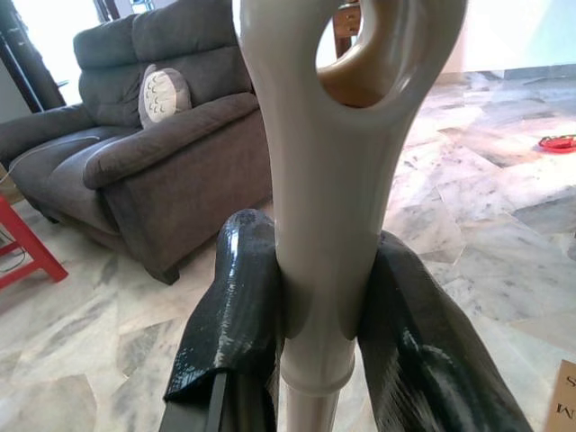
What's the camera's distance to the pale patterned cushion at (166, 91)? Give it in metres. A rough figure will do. 1.40
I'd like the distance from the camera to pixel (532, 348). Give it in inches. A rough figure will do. 34
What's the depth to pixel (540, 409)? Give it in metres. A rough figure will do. 0.76
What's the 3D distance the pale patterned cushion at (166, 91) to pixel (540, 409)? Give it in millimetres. 1480
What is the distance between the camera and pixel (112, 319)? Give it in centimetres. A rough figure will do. 125
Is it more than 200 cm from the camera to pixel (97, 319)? No.
